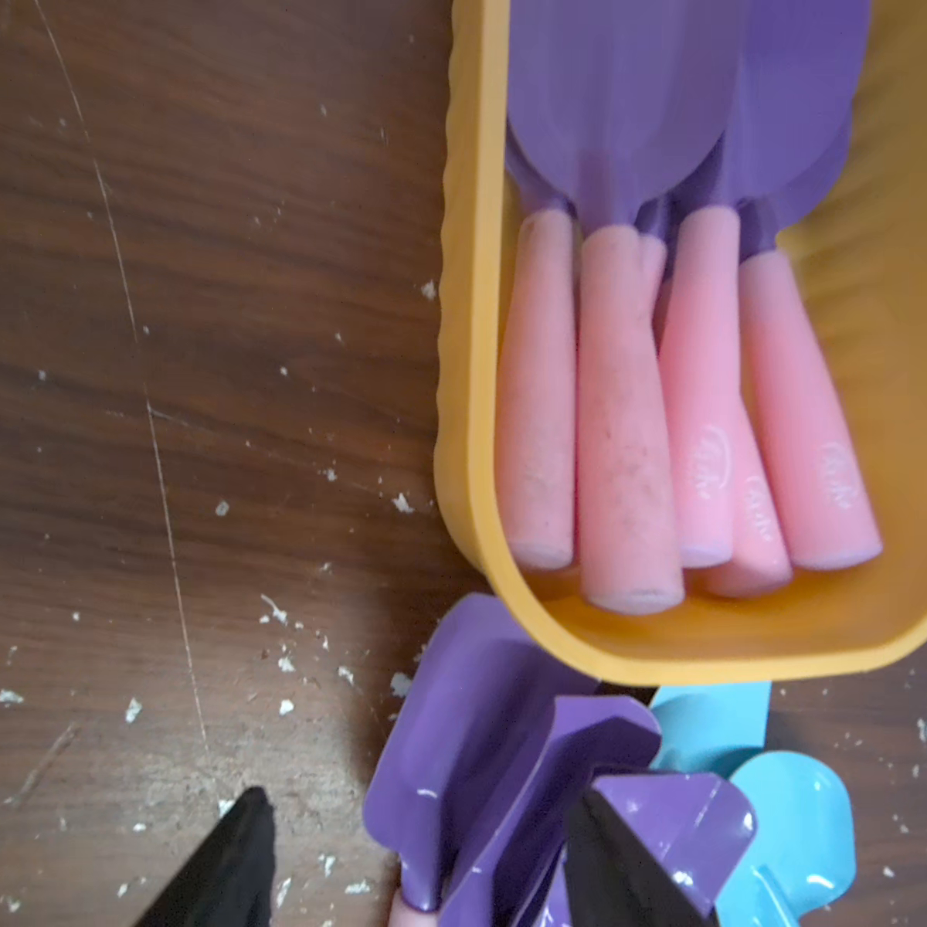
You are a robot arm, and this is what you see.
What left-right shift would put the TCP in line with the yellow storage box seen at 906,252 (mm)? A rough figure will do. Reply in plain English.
For the yellow storage box seen at 906,252: 163 mm to the right.
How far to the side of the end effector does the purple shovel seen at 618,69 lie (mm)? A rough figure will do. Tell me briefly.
Probably 62 mm to the right.
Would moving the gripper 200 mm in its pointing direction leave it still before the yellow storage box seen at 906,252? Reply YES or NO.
NO
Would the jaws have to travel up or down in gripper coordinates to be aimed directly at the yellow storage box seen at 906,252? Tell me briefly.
Shift up.
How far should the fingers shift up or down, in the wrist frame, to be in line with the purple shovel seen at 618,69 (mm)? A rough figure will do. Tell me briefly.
Jog 123 mm up.
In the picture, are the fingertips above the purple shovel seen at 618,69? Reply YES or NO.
NO.
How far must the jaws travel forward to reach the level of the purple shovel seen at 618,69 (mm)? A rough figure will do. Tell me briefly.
Around 133 mm to go.
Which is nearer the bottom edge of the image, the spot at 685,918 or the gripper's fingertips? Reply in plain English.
The spot at 685,918 is closer to the bottom edge than the gripper's fingertips.
